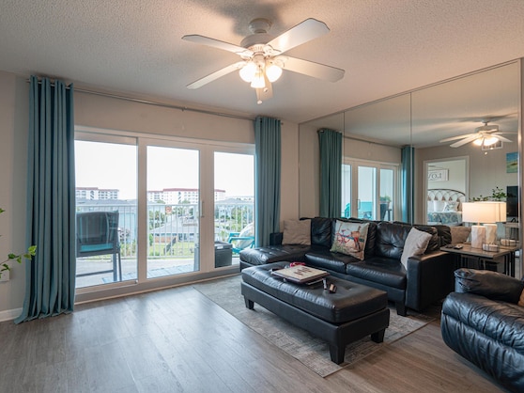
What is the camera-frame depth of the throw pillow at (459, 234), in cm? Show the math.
Opposite edges: (450, 231), (470, 231)
Actual size parallel to the image plane ~ 23.6 cm
Size in pixels = 470 - 450 = 20 px
Focal length ~ 280 px
Depth = focal length * actual size / size in pixels = 280 * 23.6 / 20 = 330.4 cm
